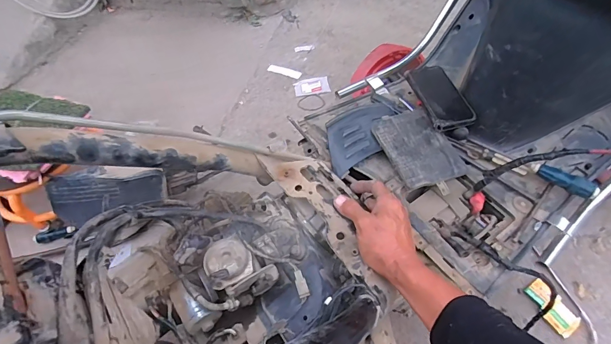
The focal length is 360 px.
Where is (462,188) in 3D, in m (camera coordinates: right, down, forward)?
(0.279, 0.029, 0.639)

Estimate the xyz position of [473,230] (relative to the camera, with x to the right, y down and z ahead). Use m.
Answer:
(0.289, 0.100, 0.617)

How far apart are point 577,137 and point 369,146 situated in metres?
0.361

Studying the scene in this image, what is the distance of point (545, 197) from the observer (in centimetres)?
62.2

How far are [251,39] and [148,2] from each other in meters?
0.499

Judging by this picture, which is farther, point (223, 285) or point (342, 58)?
point (342, 58)

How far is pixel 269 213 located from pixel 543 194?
472 mm

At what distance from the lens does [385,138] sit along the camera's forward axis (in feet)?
2.091

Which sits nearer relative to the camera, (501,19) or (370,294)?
(370,294)

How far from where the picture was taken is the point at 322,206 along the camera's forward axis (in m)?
0.511

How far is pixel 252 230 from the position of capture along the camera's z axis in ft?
1.771

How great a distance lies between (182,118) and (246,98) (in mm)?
217

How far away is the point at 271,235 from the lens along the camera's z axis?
19.02 inches

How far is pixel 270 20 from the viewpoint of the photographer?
1.381 m

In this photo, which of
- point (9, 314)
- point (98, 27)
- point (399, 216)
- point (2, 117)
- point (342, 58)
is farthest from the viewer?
point (98, 27)

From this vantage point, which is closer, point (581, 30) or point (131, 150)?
point (131, 150)

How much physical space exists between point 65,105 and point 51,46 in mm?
745

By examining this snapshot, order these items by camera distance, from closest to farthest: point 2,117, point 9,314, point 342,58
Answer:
point 9,314, point 2,117, point 342,58

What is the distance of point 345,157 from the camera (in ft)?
2.128

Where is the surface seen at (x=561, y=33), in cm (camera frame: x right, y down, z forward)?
(36.7, -19.8, 51.5)

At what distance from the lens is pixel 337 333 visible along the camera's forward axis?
1.175 ft

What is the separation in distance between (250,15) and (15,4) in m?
0.881

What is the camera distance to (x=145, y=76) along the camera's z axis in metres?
1.470
